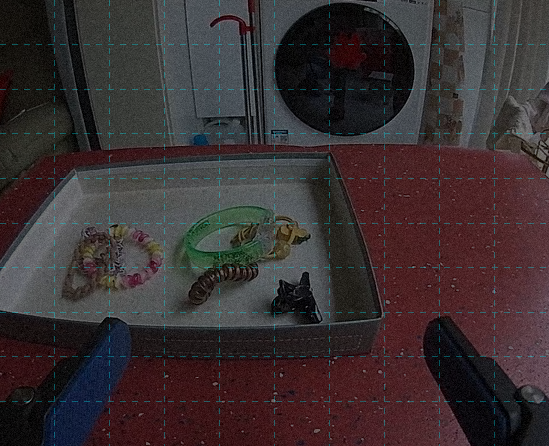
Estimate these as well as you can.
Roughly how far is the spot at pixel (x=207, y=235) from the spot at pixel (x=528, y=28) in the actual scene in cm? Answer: 113.6
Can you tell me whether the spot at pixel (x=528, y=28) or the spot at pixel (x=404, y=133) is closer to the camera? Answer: spot at pixel (x=528, y=28)
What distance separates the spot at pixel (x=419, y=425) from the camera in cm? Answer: 16.2
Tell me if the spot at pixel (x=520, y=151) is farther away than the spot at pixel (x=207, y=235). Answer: yes
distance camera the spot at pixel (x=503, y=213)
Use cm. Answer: 31.8
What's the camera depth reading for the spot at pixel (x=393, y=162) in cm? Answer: 41.1
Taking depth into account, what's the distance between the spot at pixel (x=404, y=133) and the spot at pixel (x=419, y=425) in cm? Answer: 126.6
